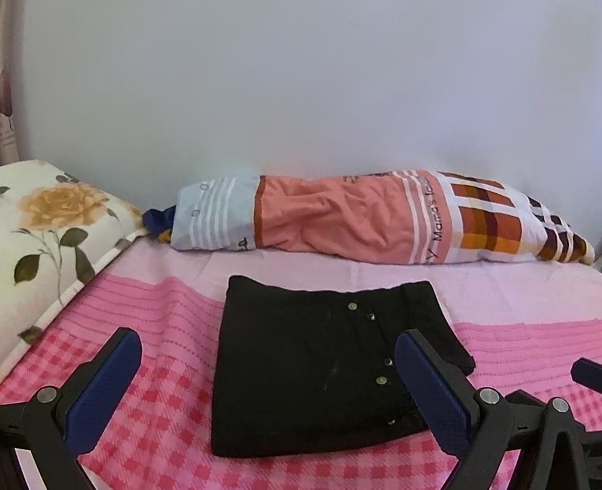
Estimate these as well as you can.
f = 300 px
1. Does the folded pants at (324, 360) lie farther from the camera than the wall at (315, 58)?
No.
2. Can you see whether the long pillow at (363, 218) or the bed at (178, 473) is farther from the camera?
The long pillow.
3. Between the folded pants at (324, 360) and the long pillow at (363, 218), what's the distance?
28.7cm.
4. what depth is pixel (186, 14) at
44.7cm.
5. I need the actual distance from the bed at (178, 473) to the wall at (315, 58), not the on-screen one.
64.9cm.
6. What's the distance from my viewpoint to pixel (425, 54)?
48.2cm.
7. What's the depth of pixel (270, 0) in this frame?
43.9cm.
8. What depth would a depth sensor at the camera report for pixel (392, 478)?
20.0cm.
